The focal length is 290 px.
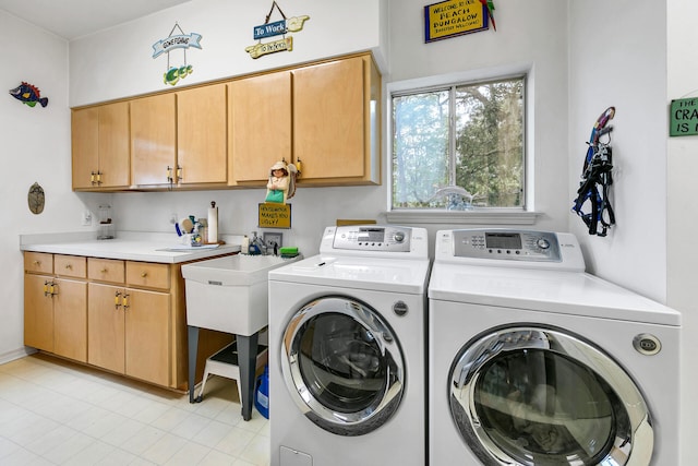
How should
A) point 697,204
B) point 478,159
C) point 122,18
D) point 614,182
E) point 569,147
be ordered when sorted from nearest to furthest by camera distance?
point 697,204, point 614,182, point 569,147, point 478,159, point 122,18

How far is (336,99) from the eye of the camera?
1724 millimetres

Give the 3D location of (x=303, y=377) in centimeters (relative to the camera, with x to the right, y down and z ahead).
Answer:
(-20, 62, 126)

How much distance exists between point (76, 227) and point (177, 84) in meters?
1.80

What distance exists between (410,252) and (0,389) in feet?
9.54

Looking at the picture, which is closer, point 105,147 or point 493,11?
point 493,11

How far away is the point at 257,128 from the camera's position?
1.92 m

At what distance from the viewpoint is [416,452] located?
1065 millimetres

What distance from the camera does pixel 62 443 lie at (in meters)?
1.52

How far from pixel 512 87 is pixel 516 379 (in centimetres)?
174

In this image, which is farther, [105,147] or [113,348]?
[105,147]

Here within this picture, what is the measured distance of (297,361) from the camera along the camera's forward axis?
1.25 metres

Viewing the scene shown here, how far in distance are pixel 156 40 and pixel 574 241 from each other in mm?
3113

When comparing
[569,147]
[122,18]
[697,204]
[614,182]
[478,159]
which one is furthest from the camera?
[122,18]

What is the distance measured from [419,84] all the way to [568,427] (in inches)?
76.5

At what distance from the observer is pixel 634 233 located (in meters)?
1.04

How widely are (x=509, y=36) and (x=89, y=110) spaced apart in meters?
3.36

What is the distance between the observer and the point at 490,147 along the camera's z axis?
1.90m

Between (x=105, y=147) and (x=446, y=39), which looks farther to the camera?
(x=105, y=147)

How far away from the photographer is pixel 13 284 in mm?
2393

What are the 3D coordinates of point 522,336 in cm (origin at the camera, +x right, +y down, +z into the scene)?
(54, 32, 90)

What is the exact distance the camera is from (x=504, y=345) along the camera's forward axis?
92cm

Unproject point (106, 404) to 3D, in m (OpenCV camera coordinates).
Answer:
(-1.53, 1.08, 1.83)
